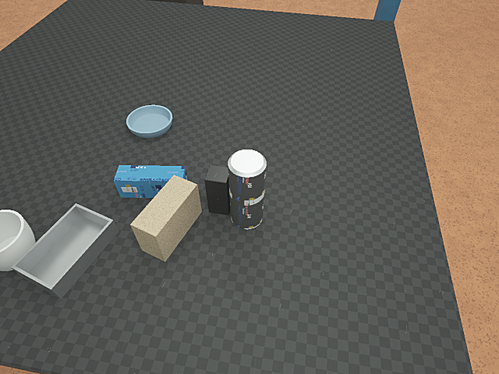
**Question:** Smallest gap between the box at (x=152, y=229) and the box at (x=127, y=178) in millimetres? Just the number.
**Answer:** 9

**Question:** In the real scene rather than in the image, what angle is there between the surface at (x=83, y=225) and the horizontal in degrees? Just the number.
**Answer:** 0

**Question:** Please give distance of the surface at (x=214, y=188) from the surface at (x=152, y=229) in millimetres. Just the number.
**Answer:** 112

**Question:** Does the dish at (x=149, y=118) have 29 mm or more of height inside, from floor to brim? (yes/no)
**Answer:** No

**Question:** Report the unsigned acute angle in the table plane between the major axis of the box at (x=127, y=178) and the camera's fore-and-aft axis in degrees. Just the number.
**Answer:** 90

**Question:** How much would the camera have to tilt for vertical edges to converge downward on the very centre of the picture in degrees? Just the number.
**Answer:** 40

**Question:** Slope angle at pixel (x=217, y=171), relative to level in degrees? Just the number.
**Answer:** 0

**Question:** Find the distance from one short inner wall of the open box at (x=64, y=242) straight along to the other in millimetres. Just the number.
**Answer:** 116

